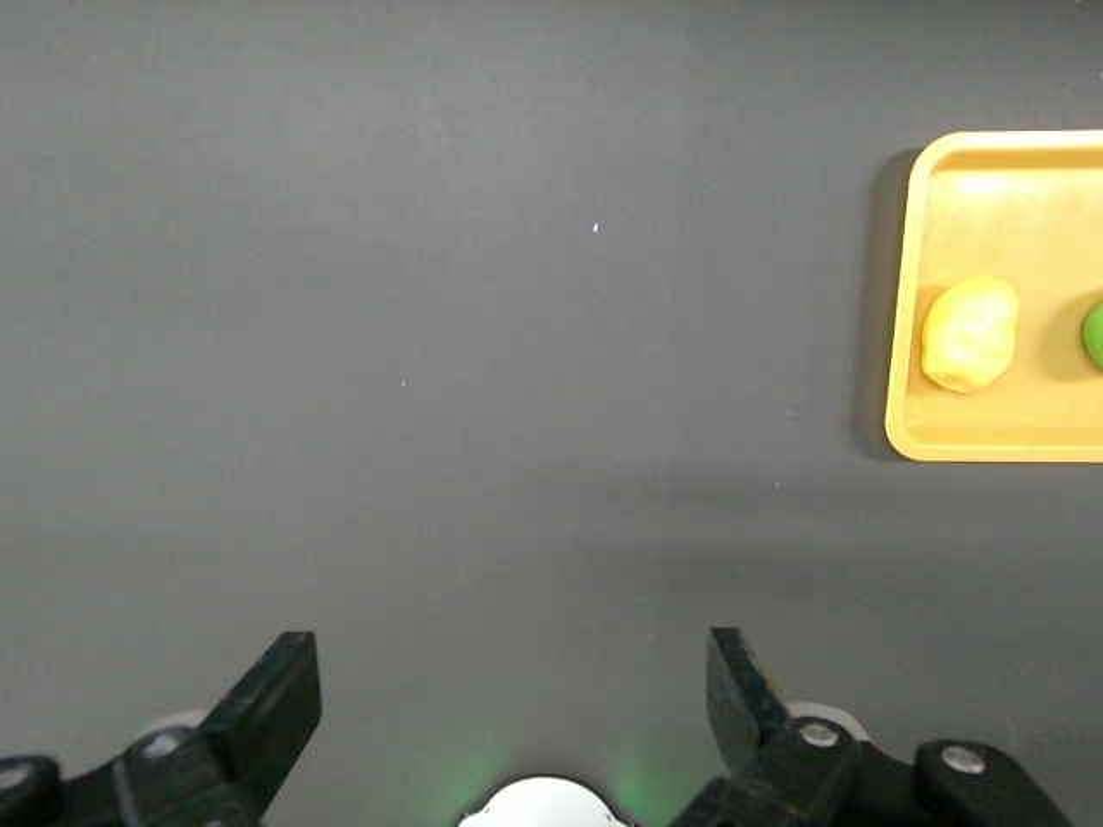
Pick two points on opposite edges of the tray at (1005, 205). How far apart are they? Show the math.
Physical span ≈ 26.2 cm
Opposite edges: (994, 133), (994, 460)
Apparent span = 460 − 133 = 327 px
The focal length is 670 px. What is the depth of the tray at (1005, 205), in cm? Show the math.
Distance from the camera = focal length × physical span ÷ apparent span = 670 × 26.2 ÷ 327 = 53.7 cm
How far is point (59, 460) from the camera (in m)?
0.634
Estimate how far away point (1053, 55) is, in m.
0.522
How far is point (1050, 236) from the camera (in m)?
0.546
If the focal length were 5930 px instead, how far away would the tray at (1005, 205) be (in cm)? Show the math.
Distance from the camera = focal length × physical span ÷ apparent span = 5930 × 26.2 ÷ 327 = 475.1 cm
